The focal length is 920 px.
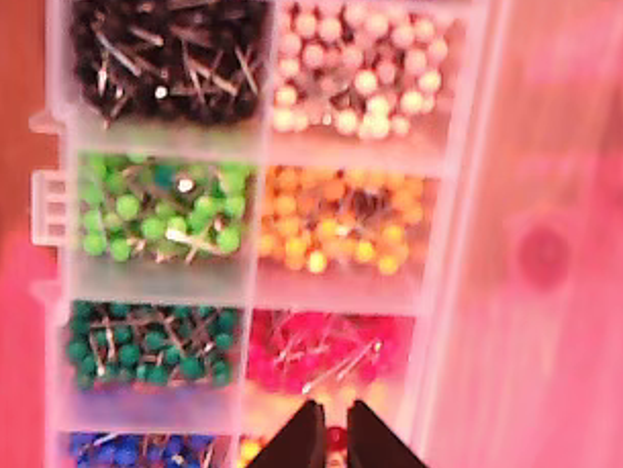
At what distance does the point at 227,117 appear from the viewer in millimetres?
151

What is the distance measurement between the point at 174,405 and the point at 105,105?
0.05 m

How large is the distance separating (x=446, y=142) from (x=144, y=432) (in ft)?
0.23

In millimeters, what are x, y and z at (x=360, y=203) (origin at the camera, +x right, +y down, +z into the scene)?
(9, -5, 161)

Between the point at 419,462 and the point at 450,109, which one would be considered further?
the point at 450,109

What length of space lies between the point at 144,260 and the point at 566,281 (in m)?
0.08

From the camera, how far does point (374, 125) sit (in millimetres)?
154

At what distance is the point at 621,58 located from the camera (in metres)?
0.16

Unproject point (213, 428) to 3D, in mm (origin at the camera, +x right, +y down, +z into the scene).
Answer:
(-17, 34, 163)

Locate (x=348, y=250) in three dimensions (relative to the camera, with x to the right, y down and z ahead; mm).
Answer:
(6, 3, 162)

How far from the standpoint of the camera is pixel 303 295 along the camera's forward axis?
0.16 metres

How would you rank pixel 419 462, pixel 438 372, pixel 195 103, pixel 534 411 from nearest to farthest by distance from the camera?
1. pixel 419 462
2. pixel 195 103
3. pixel 438 372
4. pixel 534 411

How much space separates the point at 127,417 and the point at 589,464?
0.10 m

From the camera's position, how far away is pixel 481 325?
0.592ft

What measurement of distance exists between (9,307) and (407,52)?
8.4 cm

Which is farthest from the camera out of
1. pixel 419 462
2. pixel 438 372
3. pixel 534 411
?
pixel 534 411

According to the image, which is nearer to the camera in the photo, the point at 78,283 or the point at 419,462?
the point at 419,462

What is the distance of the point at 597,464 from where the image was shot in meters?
0.20

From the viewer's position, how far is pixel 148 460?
17.2 cm

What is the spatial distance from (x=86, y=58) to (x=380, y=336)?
7.2 centimetres

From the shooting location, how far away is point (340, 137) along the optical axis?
0.15 m

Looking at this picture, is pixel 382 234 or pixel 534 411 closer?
pixel 382 234

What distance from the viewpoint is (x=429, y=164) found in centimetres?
15.4
